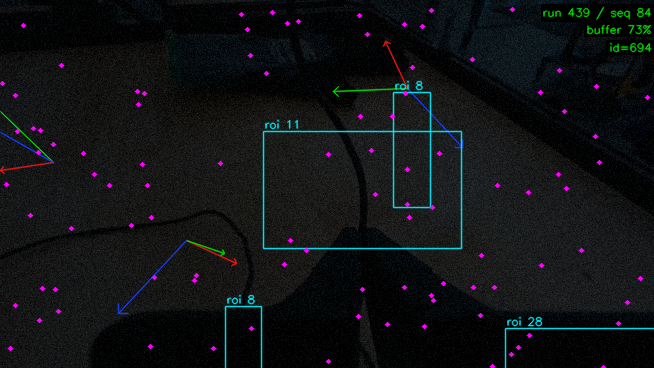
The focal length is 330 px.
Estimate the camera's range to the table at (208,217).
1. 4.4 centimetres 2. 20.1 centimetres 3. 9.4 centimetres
2
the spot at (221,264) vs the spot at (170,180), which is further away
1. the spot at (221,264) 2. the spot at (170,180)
2
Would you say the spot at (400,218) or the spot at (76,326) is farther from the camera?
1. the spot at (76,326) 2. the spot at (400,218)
2
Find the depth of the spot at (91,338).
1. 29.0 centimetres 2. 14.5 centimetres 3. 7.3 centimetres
2
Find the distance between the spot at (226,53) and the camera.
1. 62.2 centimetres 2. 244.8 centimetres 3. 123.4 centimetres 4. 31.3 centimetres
4
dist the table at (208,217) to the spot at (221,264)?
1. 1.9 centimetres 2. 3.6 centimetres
2
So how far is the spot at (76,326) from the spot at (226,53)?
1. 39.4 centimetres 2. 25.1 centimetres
2
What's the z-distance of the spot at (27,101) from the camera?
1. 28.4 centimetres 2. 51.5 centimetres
1
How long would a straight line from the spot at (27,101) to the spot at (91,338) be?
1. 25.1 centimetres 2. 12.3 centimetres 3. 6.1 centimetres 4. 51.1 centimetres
1
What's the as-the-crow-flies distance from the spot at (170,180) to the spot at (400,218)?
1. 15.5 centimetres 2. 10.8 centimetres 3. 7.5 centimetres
1
